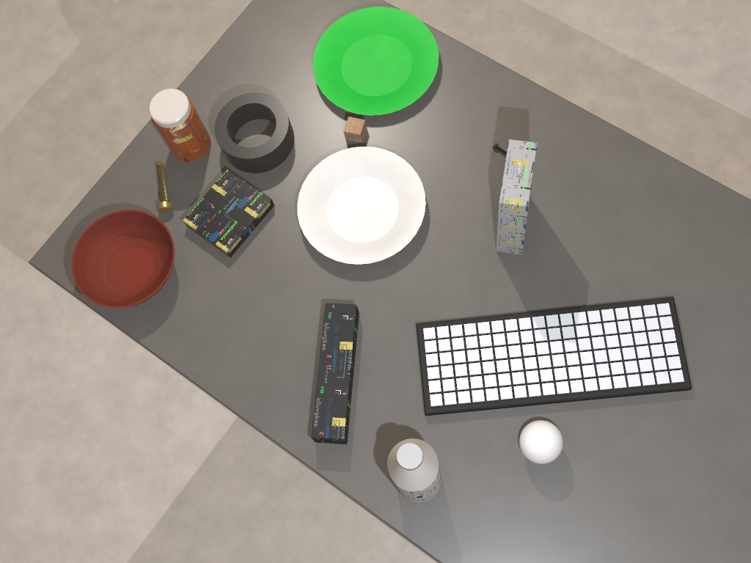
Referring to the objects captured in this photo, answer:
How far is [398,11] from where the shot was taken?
4.935 ft

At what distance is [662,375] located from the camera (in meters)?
1.27

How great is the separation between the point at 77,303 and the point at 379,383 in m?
1.26

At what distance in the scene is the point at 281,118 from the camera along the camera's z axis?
56.05 inches

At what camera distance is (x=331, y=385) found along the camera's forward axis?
1286 mm

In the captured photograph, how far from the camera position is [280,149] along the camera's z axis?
1421mm

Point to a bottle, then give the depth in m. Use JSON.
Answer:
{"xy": [414, 470], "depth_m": 1.109}

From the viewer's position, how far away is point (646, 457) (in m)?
1.25

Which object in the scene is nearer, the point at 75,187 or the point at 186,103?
the point at 186,103

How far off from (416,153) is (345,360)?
13.70 inches

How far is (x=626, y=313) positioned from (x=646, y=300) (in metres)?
0.03

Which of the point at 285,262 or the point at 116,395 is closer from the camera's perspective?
the point at 285,262

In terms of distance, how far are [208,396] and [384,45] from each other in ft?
3.43

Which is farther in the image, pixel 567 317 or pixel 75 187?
pixel 75 187

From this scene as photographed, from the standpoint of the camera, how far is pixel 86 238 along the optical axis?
1399 mm

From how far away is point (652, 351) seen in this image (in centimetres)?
127.8

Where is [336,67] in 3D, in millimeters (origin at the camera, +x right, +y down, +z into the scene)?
(-62, -339, 1494)

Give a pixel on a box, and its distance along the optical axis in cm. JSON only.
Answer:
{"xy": [515, 196], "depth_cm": 121.1}

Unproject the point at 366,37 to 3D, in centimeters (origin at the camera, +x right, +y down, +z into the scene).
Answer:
(-1.5, -38.9, 151.0)
